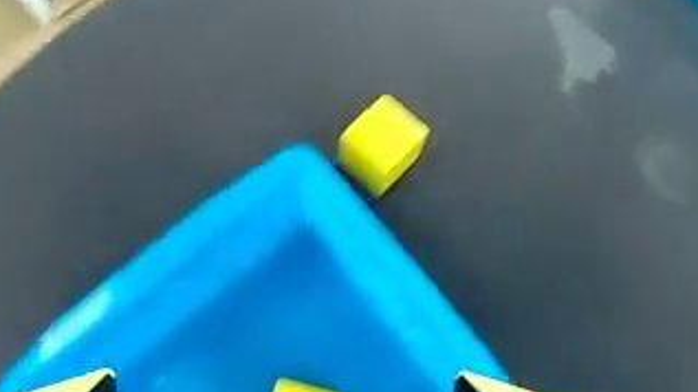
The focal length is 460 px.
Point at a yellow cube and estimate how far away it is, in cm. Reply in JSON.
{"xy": [386, 135], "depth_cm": 22.0}
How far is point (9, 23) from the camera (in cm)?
133.7
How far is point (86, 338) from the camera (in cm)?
17.1
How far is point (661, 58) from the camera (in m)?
0.245
